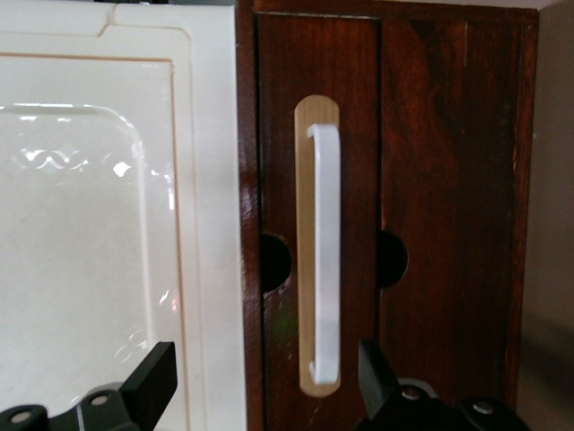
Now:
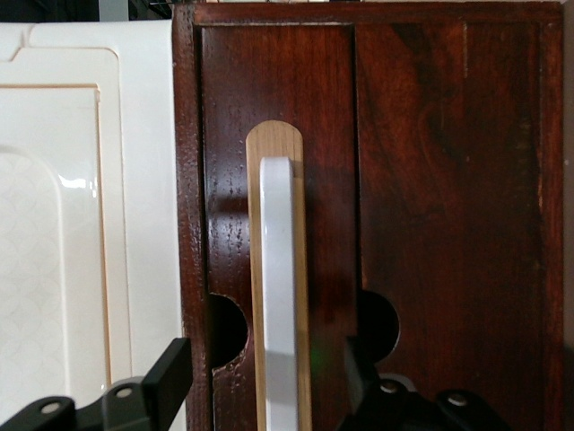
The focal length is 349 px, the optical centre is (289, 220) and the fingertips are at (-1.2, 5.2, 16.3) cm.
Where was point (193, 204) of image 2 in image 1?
[251, 162]
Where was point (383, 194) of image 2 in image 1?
[399, 156]
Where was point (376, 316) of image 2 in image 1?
[390, 251]
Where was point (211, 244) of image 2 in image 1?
[265, 194]
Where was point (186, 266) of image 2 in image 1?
[245, 212]
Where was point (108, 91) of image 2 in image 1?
[182, 65]
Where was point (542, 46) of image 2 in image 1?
[522, 44]
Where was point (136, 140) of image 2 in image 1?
[205, 107]
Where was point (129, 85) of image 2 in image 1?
[199, 61]
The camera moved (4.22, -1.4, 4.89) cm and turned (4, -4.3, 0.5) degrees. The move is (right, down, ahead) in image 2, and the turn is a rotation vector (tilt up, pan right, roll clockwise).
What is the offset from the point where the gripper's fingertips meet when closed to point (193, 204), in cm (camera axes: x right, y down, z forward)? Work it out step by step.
Same point in image 1: (251, 162)
Lens distortion: small
Corrected for the turn = (251, 162) rotated by (-4, 4.3, -0.5) degrees = (277, 187)
Shift in x = 277 - 193 = 84 px
Pixels from centre = 277 - 289 = -12 px
Depth = (focal length * move right - pixels from centre * move ahead) / shift = (349 * 4.22 - (-12) * 4.89) / 84 = (1472.78 - (-58.68)) / 84 = 1531.46 / 84 = 18.2 cm
Right of the camera = (x - centre x) * depth / focal length = (193 - 289) * 18.2 / 349 = -5.0 cm
Down from the camera = (y - centre y) * depth / focal length = (204 - 220) * 18.2 / 349 = -0.8 cm
From the fingertips = (right, down, depth) - fingertips = (-5.0, -0.8, 18.2) - (-1.2, 5.2, 16.3) = (-3.8, -6.0, 1.9) cm
Would closing now pinch that exact spot? no
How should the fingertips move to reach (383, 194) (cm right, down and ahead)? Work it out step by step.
Same point in image 1: (399, 156)
Lens distortion: small
Corrected for the turn = (399, 156) rotated by (-4, 4.3, -0.5) degrees = (427, 178)
Shift in x = 427 - 383 = 44 px
Pixels from centre = 427 - 289 = 138 px
Depth = (focal length * move right - pixels from centre * move ahead) / shift = (349 * 4.22 - 138 * 4.89) / 44 = (1472.78 - 674.82) / 44 = 797.96 / 44 = 18.1 cm
Right of the camera = (x - centre x) * depth / focal length = (383 - 289) * 18.1 / 349 = 4.9 cm
Down from the camera = (y - centre y) * depth / focal length = (194 - 220) * 18.1 / 349 = -1.3 cm
From the fingertips = (right, down, depth) - fingertips = (4.9, -1.3, 18.1) - (-1.2, 5.2, 16.3) = (6.1, -6.5, 1.8) cm
Would closing now pinch that exact spot? no
